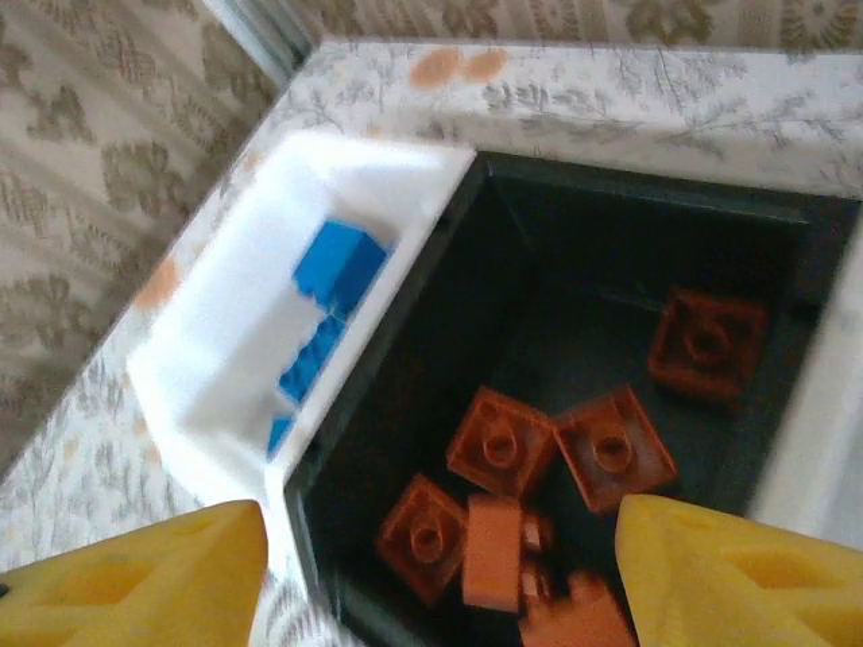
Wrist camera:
Which side should I shove the brown lego near column 615, row 454 from, right or left, so it slides out of the frame across the closer side edge?
left
To hold on to the brown lego near column 615, row 454 for as long as possible while panning, which way should the camera go, right or left?
right
